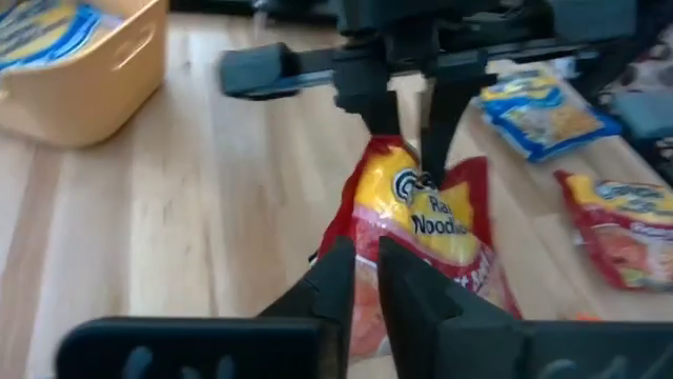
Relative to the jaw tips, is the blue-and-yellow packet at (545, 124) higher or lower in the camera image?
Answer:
higher
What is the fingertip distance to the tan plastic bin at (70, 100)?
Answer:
~8.3 inches
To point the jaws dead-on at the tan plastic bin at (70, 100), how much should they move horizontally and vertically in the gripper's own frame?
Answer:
6.8 inches left and 1.5 inches up
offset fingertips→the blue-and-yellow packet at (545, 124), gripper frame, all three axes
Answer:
7.7 inches right, 0.2 inches up and 9.6 inches forward
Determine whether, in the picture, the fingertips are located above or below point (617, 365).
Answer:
above
